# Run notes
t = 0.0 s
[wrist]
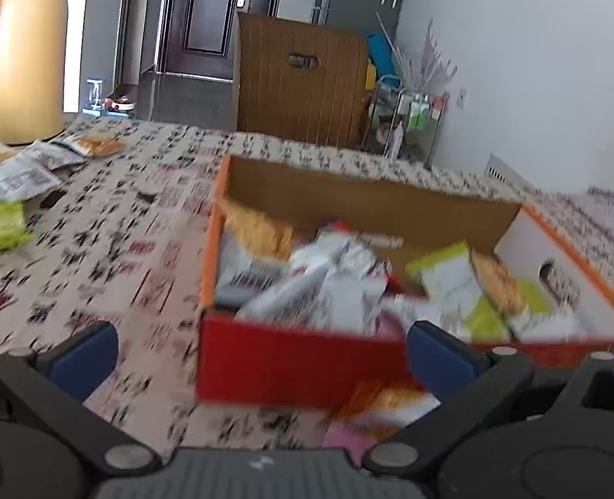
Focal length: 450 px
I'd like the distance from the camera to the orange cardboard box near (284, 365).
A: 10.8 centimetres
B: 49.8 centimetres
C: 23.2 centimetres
C
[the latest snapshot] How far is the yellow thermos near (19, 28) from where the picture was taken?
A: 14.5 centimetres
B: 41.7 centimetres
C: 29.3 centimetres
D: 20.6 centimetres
B
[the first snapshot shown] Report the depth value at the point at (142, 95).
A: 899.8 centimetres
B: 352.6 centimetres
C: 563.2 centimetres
B
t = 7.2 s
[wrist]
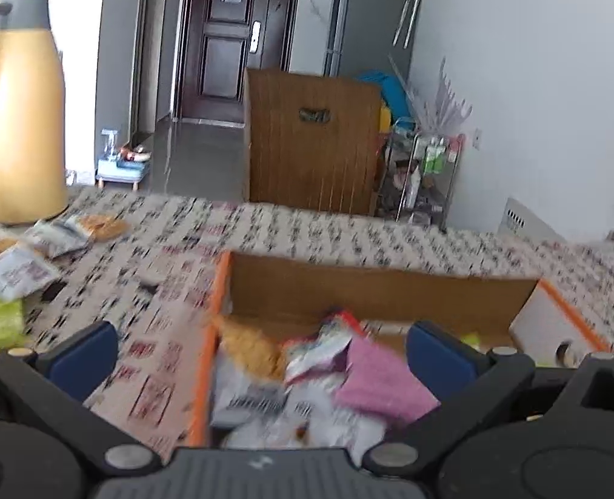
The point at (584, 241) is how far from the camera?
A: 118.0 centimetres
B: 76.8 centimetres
A
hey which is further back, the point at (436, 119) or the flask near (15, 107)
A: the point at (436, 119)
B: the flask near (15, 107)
A
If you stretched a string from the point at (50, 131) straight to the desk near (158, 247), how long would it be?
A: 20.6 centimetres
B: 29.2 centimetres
A
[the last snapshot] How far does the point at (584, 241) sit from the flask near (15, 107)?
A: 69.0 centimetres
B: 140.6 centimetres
B
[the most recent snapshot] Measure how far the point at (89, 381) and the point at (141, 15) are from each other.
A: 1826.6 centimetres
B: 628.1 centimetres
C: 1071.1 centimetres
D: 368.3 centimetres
D
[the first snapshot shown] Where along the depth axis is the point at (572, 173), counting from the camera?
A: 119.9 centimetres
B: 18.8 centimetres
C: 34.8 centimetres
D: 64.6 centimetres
A
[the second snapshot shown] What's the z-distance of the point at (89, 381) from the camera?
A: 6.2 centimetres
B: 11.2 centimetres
B
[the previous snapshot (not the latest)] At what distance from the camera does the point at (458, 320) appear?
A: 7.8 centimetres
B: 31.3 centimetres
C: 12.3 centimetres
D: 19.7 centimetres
B
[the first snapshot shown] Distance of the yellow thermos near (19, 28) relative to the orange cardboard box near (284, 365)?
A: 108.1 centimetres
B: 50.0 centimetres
B
